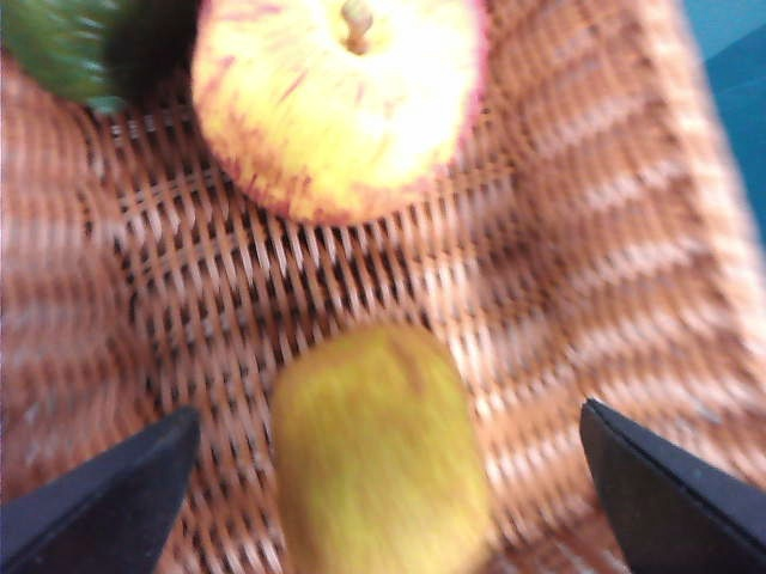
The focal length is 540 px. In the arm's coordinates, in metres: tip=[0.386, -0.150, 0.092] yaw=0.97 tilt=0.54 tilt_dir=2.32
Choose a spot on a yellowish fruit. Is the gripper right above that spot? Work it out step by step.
Yellowish fruit: pixel (377, 459)
Going straight down, the gripper lands at: (396, 418)
Gap right in the picture ≈ -0.005 m
Gap up in the picture ≈ -0.009 m
Picture right, in the arm's axes = (cos(yaw), sin(yaw)) = (cos(0.97), sin(0.97)) = (0.565, 0.825)
Picture up, in the arm's axes = (-sin(yaw), cos(yaw)) = (-0.825, 0.565)
Move = gap right × picture right + gap up × picture up = -0.005 × (0.565, 0.825) + (-0.009) × (-0.825, 0.565) = (0.005, -0.009) m
Goal = tip + move = (0.386, -0.150) + (0.005, -0.009) = (0.391, -0.159) m
Distance to move = √(0.005² + (-0.009)²) = 0.010 m
Lined up (within 0.02 m)? 0.010 < 0.02, so yes
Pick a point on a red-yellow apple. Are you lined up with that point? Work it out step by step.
Red-yellow apple: pixel (341, 101)
Going straight down, the gripper lands at: (396, 418)
Gap right in the picture ≈ -0.014 m
Gap up in the picture ≈ 0.066 m
Picture right, in the arm's axes = (cos(yaw), sin(yaw)) = (cos(0.97), sin(0.97)) = (0.565, 0.825)
Picture up, in the arm's axes = (-sin(yaw), cos(yaw)) = (-0.825, 0.565)
Move = gap right × picture right + gap up × picture up = -0.014 × (0.565, 0.825) + 0.066 × (-0.825, 0.565) = (-0.062, 0.026) m
Goal = tip + move = (0.386, -0.150) + (-0.062, 0.026) = (0.324, -0.124) m
Distance to move = √((-0.062)² + 0.026²) = 0.067 m
Lined up (within 0.02 m)? 0.067 ≥ 0.02, so no
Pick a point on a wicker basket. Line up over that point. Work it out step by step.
Wicker basket: pixel (575, 239)
Going straight down, the gripper lands at: (396, 418)
Gap right in the picture ≈ 0.062 m
Gap up in the picture ≈ 0.051 m
Picture right, in the arm's axes = (cos(yaw), sin(yaw)) = (cos(0.97), sin(0.97)) = (0.565, 0.825)
Picture up, in the arm's axes = (-sin(yaw), cos(yaw)) = (-0.825, 0.565)
Move = gap right × picture right + gap up × picture up = 0.062 × (0.565, 0.825) + 0.051 × (-0.825, 0.565) = (-0.007, 0.080) m
Goal = tip + move = (0.386, -0.150) + (-0.007, 0.080) = (0.379, -0.070) m
Distance to move = √((-0.007)² + 0.080²) = 0.080 m
Lined up already (within 0.02 m)? 0.080 ≥ 0.02, so no
